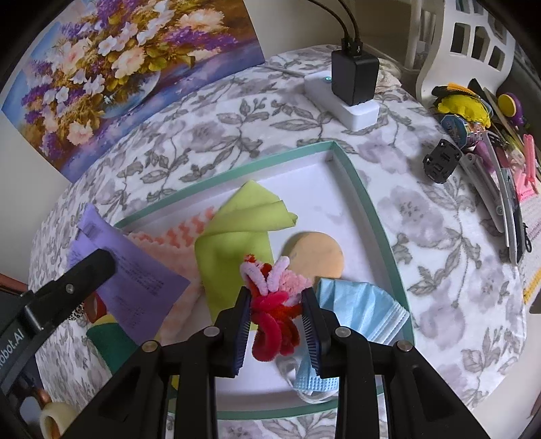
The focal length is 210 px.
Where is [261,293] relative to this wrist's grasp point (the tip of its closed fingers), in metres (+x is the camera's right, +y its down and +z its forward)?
(-0.008, -0.007, -0.020)

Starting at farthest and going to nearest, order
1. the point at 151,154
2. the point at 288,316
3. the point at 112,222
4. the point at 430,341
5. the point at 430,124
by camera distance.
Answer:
1. the point at 151,154
2. the point at 112,222
3. the point at 430,124
4. the point at 430,341
5. the point at 288,316

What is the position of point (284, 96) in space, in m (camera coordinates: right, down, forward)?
(0.016, -0.213, 0.260)

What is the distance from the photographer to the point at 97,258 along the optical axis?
0.294 feet

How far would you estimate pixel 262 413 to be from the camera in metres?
0.131

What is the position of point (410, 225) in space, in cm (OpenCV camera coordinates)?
(13.6, -1.2, 17.5)

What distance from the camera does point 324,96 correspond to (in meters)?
0.223

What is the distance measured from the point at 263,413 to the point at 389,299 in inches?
5.58

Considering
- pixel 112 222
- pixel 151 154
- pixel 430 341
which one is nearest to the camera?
pixel 430 341

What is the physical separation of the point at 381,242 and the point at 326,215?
0.195ft

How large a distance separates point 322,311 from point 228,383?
144 mm

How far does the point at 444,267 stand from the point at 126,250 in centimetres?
26.9

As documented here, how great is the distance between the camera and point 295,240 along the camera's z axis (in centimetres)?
19.1

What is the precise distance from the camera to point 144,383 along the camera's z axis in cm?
4.4

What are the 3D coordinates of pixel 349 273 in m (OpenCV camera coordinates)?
(0.067, 0.032, 0.173)

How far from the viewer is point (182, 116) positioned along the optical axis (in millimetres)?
297

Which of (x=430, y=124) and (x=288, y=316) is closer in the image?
(x=288, y=316)

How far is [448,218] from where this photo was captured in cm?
16.7

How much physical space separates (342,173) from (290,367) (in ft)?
0.633

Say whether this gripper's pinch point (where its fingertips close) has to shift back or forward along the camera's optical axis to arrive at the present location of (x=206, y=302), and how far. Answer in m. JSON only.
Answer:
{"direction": "forward", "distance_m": 0.060}

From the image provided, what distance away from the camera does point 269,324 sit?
0.313ft

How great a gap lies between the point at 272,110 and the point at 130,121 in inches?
12.92

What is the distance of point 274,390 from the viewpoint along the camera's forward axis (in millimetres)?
154

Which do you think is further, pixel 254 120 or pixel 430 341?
pixel 254 120

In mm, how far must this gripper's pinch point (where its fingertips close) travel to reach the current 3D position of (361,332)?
75

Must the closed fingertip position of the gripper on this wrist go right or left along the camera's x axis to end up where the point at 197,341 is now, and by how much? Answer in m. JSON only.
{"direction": "left", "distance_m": 0.030}

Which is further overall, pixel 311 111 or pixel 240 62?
pixel 240 62
